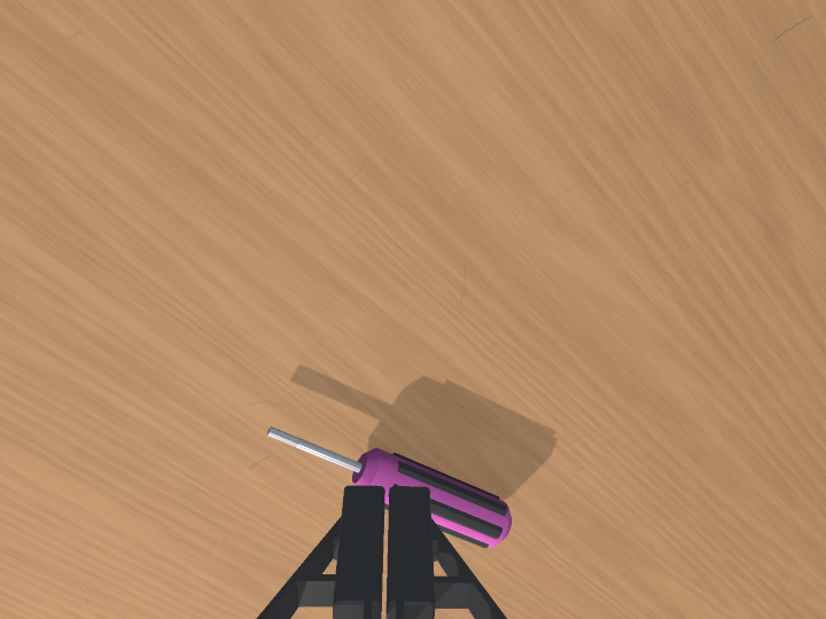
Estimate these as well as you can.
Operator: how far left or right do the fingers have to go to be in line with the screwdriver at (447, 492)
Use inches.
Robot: Roughly 0.7 inches right.
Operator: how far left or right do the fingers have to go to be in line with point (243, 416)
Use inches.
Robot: Roughly 1.9 inches left.
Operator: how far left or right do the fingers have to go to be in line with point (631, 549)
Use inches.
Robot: Roughly 3.6 inches right.
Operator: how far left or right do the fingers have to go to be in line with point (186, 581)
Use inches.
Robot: Roughly 3.2 inches left.
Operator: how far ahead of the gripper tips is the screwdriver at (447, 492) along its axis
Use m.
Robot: It's 0.051 meters.
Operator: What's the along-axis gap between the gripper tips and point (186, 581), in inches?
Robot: Something like 2.4 inches.
